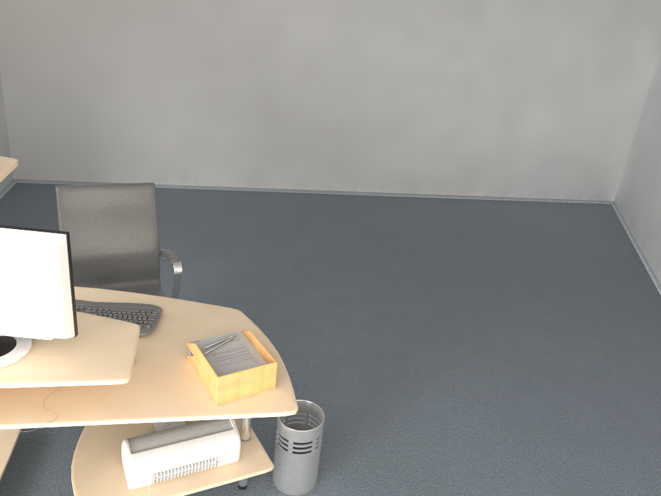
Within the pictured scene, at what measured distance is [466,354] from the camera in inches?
150

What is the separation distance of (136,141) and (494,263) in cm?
378

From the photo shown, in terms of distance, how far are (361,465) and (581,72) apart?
18.2ft

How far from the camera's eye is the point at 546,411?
3.33 m

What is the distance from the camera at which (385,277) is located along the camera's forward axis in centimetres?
475

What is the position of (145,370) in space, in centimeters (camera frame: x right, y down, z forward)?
(-68, 45, 213)

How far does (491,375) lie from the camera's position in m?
3.61

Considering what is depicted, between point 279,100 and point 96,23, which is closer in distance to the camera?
point 96,23

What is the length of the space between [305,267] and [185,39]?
267 centimetres

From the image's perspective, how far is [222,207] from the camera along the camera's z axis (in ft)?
19.2

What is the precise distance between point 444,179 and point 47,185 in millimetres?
4326

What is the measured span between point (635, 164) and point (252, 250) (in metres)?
4.67

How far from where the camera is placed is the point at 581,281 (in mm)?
5052

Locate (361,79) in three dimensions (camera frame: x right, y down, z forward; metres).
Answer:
(0.33, -1.79, 6.14)

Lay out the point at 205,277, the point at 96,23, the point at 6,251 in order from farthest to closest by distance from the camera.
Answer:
1. the point at 96,23
2. the point at 205,277
3. the point at 6,251

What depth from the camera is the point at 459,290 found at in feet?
15.2

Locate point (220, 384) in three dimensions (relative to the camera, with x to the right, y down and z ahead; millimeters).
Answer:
(-375, 462, 1967)

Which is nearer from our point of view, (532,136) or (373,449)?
(373,449)

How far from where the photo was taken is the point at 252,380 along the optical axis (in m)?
2.04

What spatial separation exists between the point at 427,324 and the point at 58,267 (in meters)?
2.82

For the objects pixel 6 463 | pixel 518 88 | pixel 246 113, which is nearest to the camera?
pixel 6 463

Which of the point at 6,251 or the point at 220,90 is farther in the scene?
the point at 220,90

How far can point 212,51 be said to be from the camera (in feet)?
18.9
